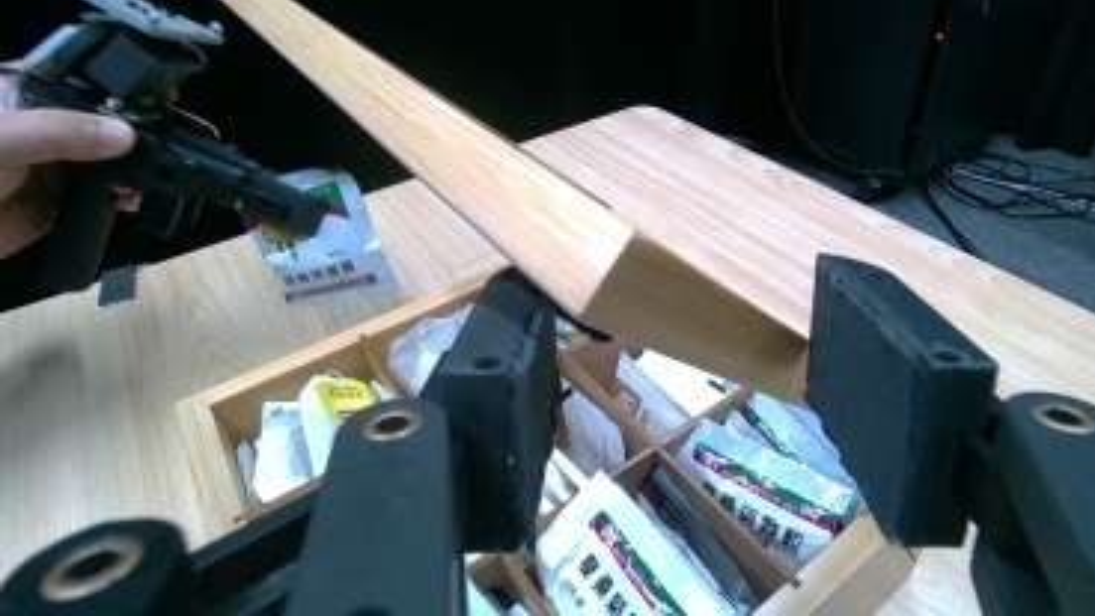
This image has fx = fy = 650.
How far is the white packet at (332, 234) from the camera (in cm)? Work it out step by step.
Real size ≈ 6.2 cm
Opposite edges: (269, 261), (368, 220)
Size in the image = sqrt((368 - 269)^2 + (261 - 220)^2) = 107 px
Distance = focal length * real size / size in the image = 650 * 6.2 / 107 = 37.7 cm
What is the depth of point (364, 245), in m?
0.38
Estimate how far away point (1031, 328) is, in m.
0.41
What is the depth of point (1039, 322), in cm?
42.0
